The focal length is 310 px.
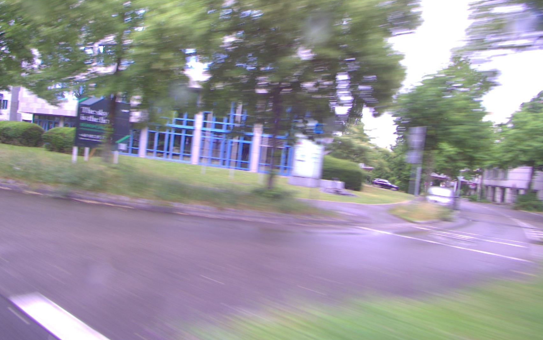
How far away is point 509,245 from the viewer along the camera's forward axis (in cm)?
1057

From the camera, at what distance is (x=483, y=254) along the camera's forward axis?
8.41 metres

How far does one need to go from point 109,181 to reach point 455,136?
583 inches

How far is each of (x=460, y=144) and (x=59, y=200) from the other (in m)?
16.6

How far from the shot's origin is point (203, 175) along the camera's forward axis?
2126 centimetres

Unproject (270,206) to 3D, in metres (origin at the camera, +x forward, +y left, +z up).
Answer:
(10.35, 0.03, -1.16)

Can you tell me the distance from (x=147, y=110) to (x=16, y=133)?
2309 cm

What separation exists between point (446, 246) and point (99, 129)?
1951 cm

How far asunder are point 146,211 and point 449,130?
15092mm

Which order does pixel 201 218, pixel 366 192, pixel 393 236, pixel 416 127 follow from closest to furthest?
1. pixel 201 218
2. pixel 393 236
3. pixel 416 127
4. pixel 366 192

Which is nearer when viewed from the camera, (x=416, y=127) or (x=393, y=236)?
(x=393, y=236)

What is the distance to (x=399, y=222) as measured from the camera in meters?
12.9

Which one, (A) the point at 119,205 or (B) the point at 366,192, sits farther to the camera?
(B) the point at 366,192

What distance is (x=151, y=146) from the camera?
3160 cm

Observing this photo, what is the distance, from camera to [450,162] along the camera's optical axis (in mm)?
26460

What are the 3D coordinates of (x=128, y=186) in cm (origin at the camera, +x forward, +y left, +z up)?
(966, 435, -48)

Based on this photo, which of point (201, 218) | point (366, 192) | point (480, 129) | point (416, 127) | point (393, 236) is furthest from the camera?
point (366, 192)

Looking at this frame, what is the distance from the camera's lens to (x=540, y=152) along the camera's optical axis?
24.4 meters

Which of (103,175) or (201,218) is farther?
(103,175)

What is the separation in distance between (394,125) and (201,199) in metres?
12.9

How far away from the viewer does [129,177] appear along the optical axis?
1038 cm

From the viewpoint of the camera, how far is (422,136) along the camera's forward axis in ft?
47.3

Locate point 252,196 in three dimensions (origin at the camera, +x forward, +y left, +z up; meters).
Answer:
(11.21, 0.69, -0.92)
